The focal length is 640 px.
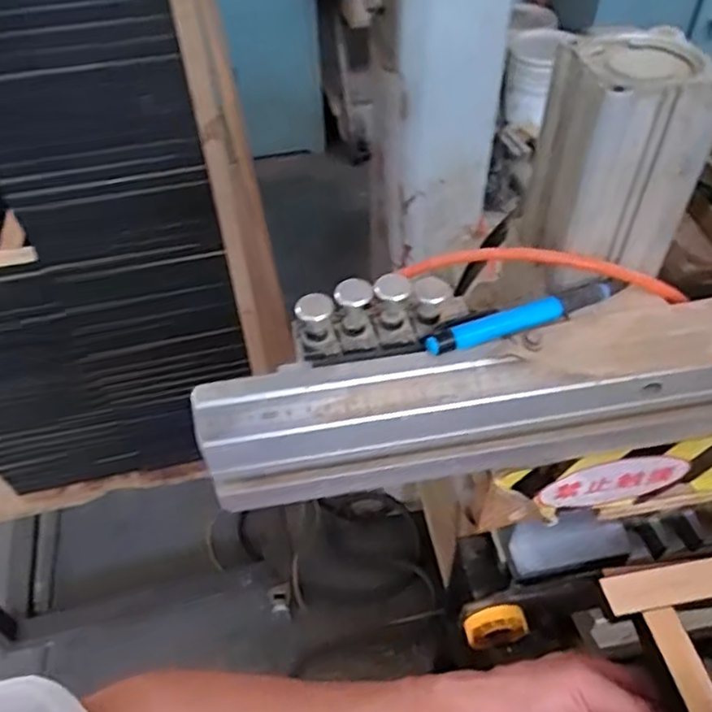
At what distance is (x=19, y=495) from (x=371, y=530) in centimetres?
92.1

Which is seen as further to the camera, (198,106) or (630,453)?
(198,106)

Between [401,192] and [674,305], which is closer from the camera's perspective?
[674,305]

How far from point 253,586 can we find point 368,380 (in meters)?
1.257

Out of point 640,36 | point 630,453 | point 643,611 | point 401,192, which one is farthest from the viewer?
point 401,192

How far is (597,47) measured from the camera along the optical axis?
32.0 centimetres

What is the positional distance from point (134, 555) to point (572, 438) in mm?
1583

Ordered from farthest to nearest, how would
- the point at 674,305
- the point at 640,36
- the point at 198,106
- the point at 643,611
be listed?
the point at 198,106 → the point at 643,611 → the point at 674,305 → the point at 640,36

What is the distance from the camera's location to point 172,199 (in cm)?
64.5

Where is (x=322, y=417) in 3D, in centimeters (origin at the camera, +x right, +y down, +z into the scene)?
(-1.8, 3.2, 33.3)

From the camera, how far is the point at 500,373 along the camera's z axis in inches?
13.40

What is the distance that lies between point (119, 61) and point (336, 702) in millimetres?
520

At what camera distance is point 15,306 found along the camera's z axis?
70.2 cm

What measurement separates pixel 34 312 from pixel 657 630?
2.212ft

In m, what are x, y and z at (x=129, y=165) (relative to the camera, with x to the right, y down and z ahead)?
(-0.215, -0.181, 0.607)

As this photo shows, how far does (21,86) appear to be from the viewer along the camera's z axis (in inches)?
21.26

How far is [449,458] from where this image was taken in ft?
1.235

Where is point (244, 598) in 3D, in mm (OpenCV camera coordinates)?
(-256, 555, 1464)

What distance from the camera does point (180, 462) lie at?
989 mm

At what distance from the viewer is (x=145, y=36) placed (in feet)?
1.728

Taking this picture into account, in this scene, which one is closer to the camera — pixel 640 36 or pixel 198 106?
pixel 640 36

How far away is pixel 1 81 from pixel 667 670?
0.691 m

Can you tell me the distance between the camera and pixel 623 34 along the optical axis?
320 millimetres
